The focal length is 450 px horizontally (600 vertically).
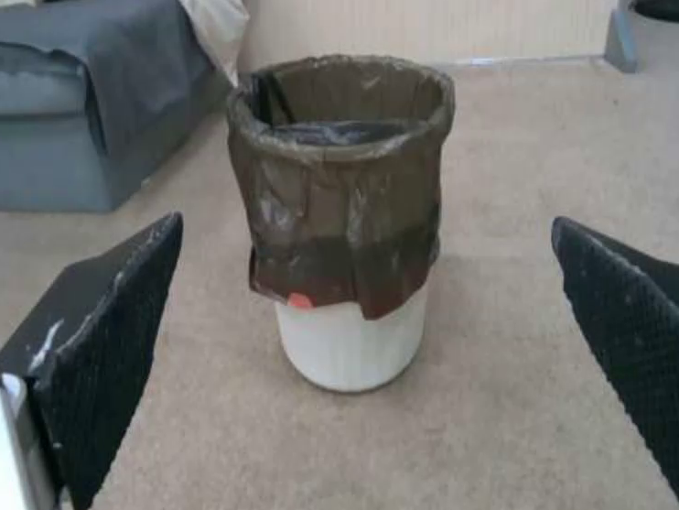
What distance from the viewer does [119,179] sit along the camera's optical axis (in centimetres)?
88.4

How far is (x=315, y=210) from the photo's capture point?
1.378ft

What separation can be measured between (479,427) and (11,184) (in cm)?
94.1

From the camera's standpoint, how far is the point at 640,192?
2.674ft

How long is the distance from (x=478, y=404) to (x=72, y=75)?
2.427ft

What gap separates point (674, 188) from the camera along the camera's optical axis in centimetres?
81.8

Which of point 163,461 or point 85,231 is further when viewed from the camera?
point 85,231

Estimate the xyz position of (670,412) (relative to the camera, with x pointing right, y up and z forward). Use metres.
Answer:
(0.063, -0.022, 0.090)

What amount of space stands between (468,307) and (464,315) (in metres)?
0.016

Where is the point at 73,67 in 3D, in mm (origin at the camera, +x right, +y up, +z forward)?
(-451, 239, 732)

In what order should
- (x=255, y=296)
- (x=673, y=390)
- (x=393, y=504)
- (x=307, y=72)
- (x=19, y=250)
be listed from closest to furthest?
(x=673, y=390) < (x=393, y=504) < (x=307, y=72) < (x=255, y=296) < (x=19, y=250)

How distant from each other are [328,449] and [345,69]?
355 millimetres

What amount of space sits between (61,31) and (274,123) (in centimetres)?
47.4

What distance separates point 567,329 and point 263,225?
40.0 cm

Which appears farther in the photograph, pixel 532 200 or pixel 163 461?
pixel 532 200

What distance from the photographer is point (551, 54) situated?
1392 millimetres

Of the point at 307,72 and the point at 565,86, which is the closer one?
the point at 307,72

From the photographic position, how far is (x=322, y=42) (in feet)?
4.723

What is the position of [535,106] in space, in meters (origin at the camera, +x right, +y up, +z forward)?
(0.487, 0.277, 1.132)

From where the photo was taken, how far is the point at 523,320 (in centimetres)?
60.3

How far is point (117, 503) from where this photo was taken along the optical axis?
44.9cm

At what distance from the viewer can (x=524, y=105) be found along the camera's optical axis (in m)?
1.146

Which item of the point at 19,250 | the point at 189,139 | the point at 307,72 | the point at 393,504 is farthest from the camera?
the point at 189,139
